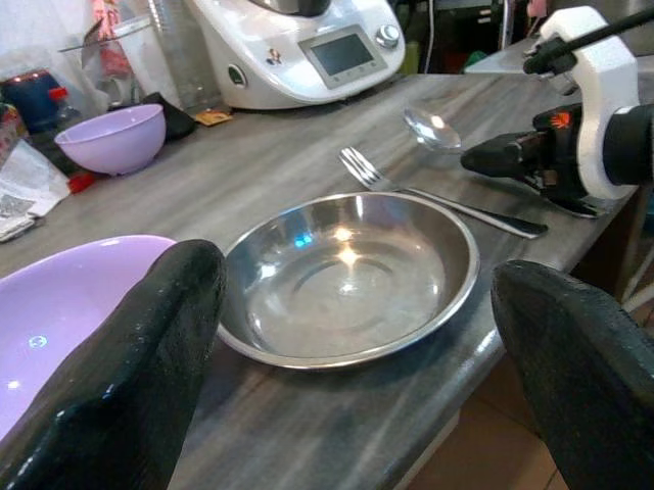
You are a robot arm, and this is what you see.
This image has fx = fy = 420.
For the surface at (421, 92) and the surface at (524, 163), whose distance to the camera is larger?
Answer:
The surface at (421, 92)
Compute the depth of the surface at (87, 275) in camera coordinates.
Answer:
24.8 cm
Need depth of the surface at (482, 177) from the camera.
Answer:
36.1 cm
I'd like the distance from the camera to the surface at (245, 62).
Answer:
57.2 cm
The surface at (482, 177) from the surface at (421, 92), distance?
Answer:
29.3 cm
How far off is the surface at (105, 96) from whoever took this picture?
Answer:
63.4 cm
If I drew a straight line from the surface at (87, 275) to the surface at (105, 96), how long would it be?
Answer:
49.7 cm
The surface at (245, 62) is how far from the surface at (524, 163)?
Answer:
42.3 cm
